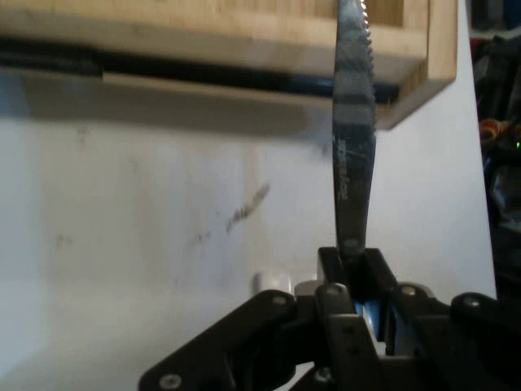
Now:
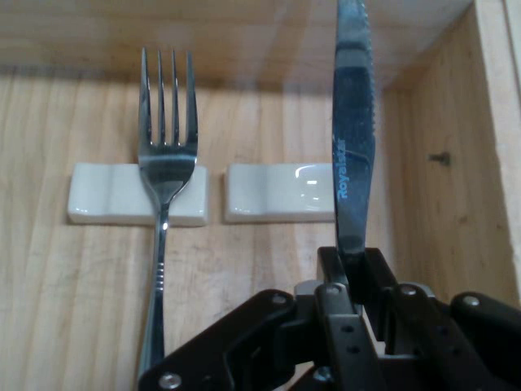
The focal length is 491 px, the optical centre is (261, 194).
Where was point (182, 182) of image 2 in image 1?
out of view
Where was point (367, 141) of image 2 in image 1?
moved
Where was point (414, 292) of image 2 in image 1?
on the gripper
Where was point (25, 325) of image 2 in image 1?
out of view
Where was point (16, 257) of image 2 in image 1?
out of view
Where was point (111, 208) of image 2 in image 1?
out of view
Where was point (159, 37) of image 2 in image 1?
out of view
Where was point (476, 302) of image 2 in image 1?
on the gripper
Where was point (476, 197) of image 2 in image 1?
out of view
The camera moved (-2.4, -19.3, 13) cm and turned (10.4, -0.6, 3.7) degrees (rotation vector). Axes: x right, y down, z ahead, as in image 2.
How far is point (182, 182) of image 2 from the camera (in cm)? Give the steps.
Same point in image 1: out of view, so can't triangulate
Depth by eye ≈ 27.6 cm
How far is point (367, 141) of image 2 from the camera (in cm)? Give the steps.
Same point in image 1: it moved, so can't triangulate
Depth by eye ≈ 18.4 cm
